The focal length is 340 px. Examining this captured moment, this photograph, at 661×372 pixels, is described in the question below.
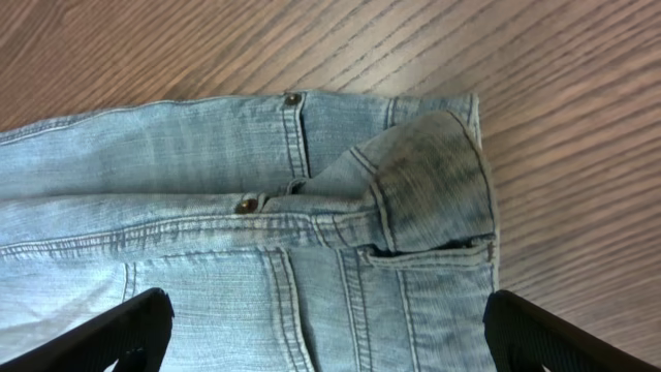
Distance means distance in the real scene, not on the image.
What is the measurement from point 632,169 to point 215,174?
0.773 ft

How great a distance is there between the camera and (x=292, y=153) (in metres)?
0.204

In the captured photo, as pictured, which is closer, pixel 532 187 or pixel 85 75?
pixel 532 187

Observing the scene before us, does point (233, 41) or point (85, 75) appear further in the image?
point (85, 75)

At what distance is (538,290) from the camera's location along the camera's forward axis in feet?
0.633

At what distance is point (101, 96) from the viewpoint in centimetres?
23.0

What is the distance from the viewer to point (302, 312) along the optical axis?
0.203 meters

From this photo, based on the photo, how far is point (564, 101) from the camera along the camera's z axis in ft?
0.563

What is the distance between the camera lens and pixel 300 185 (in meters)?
0.201

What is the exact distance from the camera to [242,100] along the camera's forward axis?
0.673ft

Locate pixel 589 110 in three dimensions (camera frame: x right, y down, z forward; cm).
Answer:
(13.4, -3.8, 17.0)

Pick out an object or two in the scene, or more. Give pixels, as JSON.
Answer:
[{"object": "shorts", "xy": [309, 207]}]

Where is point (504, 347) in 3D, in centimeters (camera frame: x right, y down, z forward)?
(4.6, 4.2, 8.6)

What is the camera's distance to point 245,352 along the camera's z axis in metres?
0.217

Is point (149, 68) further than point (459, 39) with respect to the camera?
Yes

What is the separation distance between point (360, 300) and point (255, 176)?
0.099m

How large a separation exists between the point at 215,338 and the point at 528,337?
0.200 meters

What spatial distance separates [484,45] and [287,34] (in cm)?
10.9
